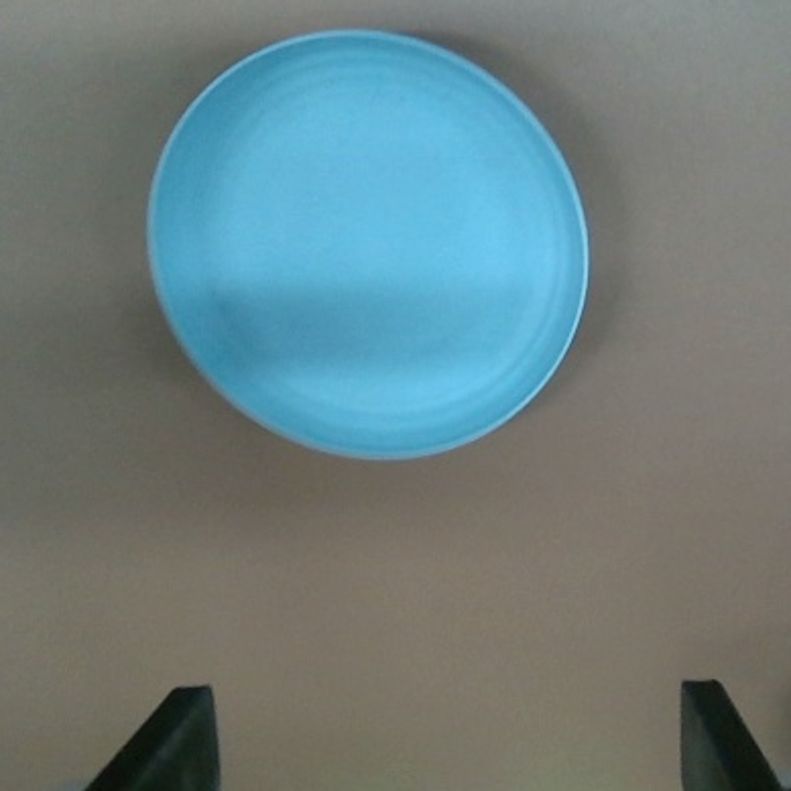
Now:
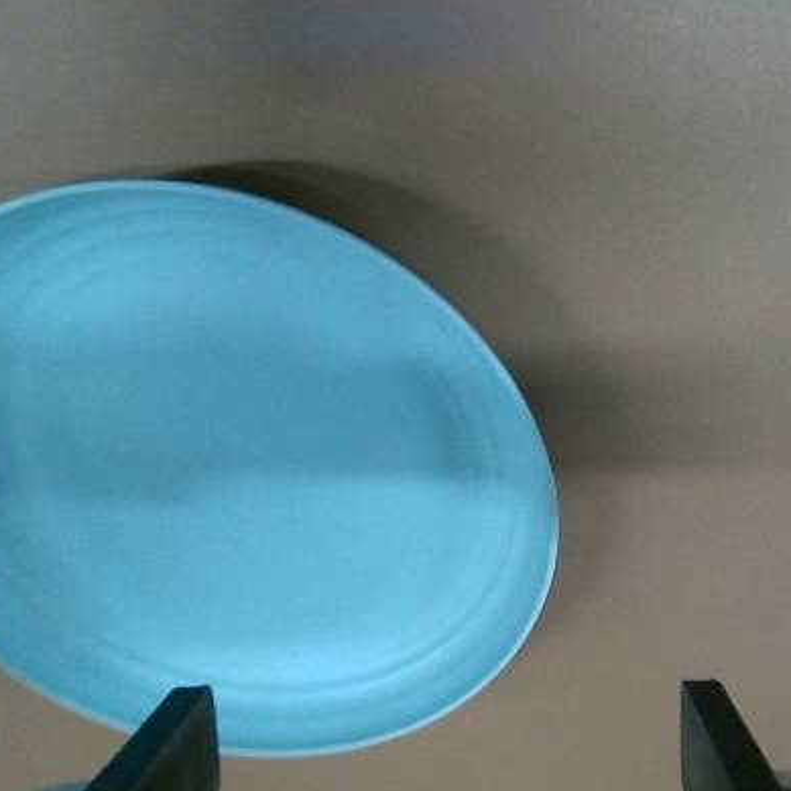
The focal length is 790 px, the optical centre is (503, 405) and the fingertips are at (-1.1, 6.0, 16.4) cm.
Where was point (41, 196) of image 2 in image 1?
[277, 46]
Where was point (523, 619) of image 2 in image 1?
[561, 342]
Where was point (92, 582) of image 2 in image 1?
[274, 336]
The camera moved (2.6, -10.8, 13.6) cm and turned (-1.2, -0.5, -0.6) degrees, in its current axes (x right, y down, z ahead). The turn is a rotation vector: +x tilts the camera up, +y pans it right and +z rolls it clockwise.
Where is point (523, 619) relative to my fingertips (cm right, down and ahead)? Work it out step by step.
Same point in image 1: (561, 342)
Lens distortion: small
Without the rotation = (561, 342) rotated by (1.2, 0.5, 0.6) degrees = (569, 326)
Parallax in y = 326 − 619 = -293 px
Pixels from centre = 326 − 405 = -79 px
Depth = (focal length × move down − pixels from centre × move ahead) ÷ parallax = (790 × (-10.8) − (-79) × 13.6) ÷ (-293) = (-8532 − (-1074.4)) ÷ (-293) = -7457.6 ÷ (-293) = 25.5 cm
Right of the camera = (x − centre x) × depth ÷ focal length = (523 − 503) × 25.5 ÷ 790 = 0.6 cm
Down from the camera = (y − centre y) × depth ÷ focal length = (619 − 405) × 25.5 ÷ 790 = 6.9 cm
Offset = (right, down, depth) − fingertips = (0.6, 6.9, 25.5) − (-1.1, 6.0, 16.4) = (1.7, 0.9, 9.1) cm
If I closed now, would that point be between the fingertips? no
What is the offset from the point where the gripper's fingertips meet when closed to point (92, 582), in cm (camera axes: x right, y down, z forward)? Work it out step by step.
Same point in image 1: (274, 336)
Lens distortion: small
Without the rotation = (274, 336) rotated by (1.2, 0.5, 0.6) degrees = (282, 317)
Parallax in y = 317 − 582 = -265 px
Pixels from centre = 317 − 405 = -88 px
Depth = (focal length × move down − pixels from centre × move ahead) ÷ parallax = (790 × (-10.8) − (-88) × 13.6) ÷ (-265) = (-8532 − (-1196.8)) ÷ (-265) = -7335.2 ÷ (-265) = 27.7 cm
Right of the camera ≈ -14.6 cm
Down from the camera ≈ 6.3 cm
Offset = (right, down, depth) − fingertips = (-14.6, 6.3, 27.7) − (-1.1, 6.0, 16.4) = (-13.5, 0.3, 11.3) cm
If I closed now, would that point be between the fingertips? no
